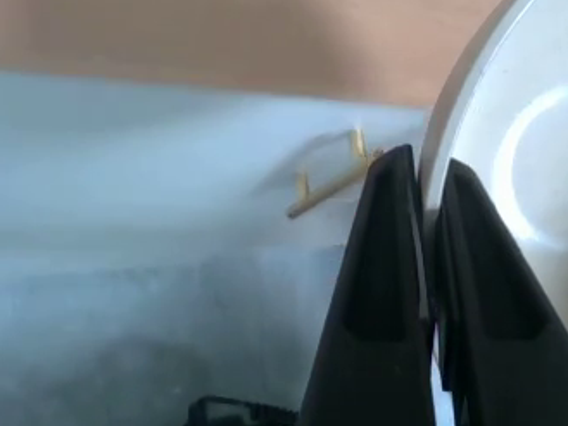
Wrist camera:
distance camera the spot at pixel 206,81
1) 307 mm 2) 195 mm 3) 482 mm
2) 195 mm
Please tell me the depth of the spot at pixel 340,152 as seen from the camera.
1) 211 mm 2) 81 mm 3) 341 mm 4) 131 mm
3) 341 mm
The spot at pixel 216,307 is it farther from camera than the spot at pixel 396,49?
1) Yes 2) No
1) Yes
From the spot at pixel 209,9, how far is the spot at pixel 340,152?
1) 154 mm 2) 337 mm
1) 154 mm
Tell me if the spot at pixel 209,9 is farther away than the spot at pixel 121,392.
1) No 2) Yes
1) No
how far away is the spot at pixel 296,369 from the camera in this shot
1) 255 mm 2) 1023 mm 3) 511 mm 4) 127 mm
2) 1023 mm
